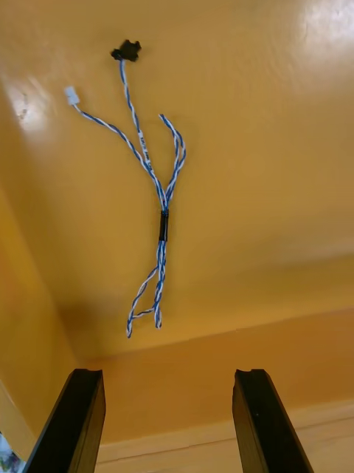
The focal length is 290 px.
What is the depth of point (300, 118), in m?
0.164
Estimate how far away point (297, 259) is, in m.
0.198
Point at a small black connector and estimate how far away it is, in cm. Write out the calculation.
Pixel: (129, 52)
Edge pixels: (114, 49), (138, 51)
Apparent span = √((138 − 114)² + (51 − 49)²) = 24 px
Actual span ≈ 1.2 cm
Depth = focal length × actual span / apparent span = 290 × 1.2 / 24 = 14.5 cm
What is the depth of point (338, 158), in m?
0.173
